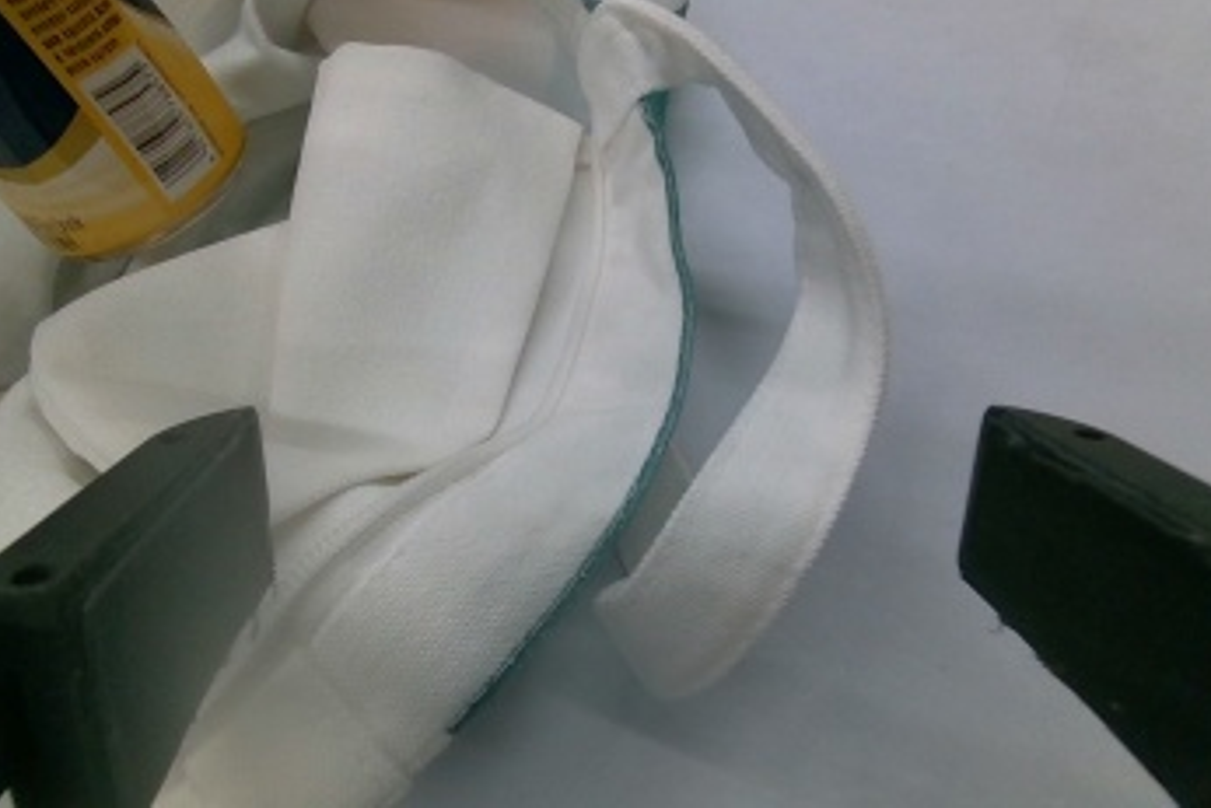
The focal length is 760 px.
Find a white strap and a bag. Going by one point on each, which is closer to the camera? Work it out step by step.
White strap: at (691, 606), depth ≈ 12.4 cm
Bag: at (446, 327), depth ≈ 17.2 cm
Depths: 12.4 < 17.2
Closer to the camera: white strap
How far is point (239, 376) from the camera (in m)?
0.177
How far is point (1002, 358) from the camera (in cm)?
18.1
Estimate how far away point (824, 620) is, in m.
0.159
